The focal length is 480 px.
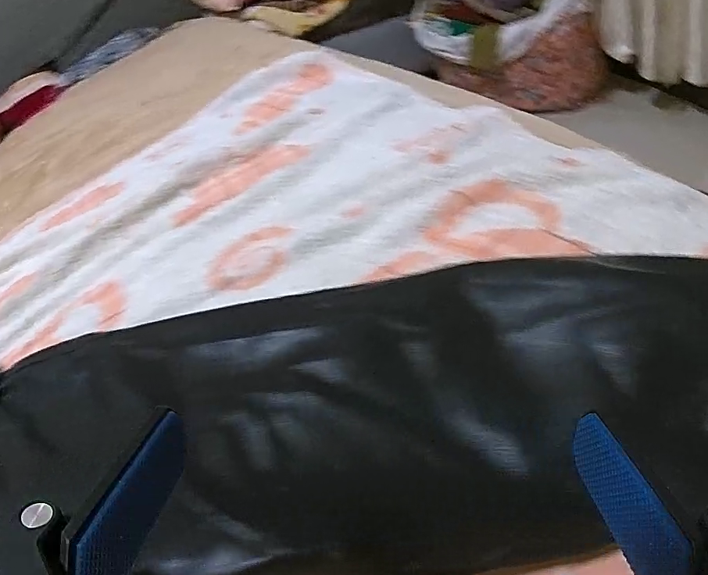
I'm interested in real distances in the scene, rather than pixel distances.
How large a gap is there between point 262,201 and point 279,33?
1.142 meters

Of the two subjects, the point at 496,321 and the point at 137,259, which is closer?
the point at 496,321

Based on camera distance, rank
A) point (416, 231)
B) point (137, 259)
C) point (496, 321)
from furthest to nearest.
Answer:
point (137, 259)
point (416, 231)
point (496, 321)

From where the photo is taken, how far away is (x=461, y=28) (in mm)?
1221

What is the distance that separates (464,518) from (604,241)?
0.624 ft

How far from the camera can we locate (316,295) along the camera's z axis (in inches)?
10.26

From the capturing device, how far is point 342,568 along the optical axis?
15.1 centimetres

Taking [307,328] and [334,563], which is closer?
[334,563]

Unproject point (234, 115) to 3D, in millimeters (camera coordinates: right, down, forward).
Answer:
(-146, -207, 544)

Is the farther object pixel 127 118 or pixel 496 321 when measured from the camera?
pixel 127 118

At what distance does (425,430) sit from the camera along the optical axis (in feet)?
0.602

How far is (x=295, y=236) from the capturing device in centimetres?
34.4

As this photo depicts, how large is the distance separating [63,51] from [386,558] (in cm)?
194.4

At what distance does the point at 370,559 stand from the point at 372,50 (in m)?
1.478

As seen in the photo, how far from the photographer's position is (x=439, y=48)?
4.181ft

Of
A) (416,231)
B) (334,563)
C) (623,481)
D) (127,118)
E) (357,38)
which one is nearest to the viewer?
(623,481)

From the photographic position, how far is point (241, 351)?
0.769ft

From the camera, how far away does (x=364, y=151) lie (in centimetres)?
40.3

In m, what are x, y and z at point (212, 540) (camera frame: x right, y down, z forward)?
(-0.053, 0.093, 0.155)

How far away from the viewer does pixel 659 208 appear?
0.882ft

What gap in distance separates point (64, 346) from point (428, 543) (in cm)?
27.6

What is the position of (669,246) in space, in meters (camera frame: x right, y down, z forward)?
(0.192, -0.025, 0.248)

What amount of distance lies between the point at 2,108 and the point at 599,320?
5.652 feet
